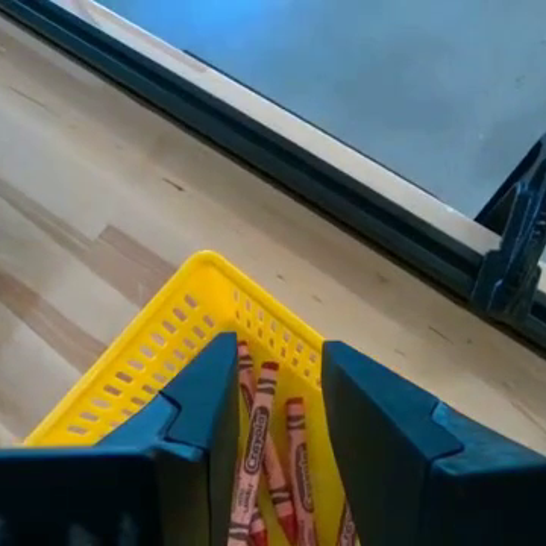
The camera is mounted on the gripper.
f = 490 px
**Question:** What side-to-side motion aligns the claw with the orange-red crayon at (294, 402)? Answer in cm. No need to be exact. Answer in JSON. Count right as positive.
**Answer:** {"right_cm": 1}

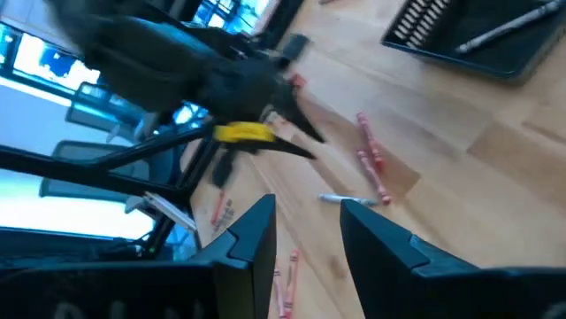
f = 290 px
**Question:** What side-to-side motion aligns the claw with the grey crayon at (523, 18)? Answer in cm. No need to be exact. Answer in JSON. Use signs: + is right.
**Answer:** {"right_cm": 21}

